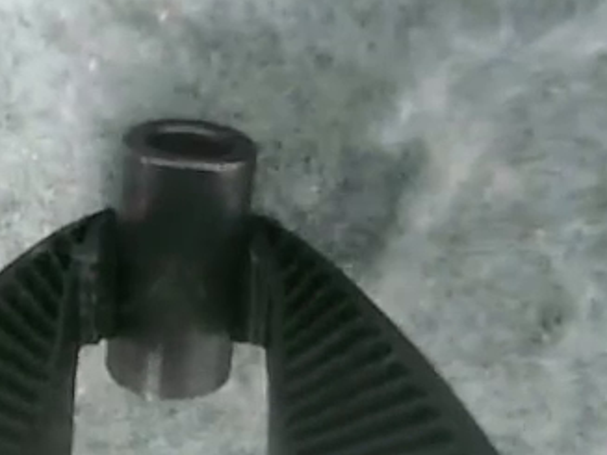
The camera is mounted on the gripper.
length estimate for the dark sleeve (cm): 4
